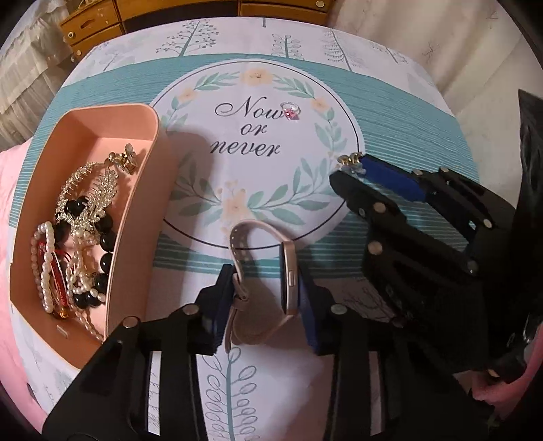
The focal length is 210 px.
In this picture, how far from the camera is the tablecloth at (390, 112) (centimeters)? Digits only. 19.5
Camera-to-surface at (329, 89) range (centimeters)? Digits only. 19.0
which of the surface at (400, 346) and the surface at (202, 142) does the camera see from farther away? surface at (202, 142)
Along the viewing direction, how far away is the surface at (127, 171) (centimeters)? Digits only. 13.7
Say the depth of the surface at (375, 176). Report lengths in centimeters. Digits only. 14.6
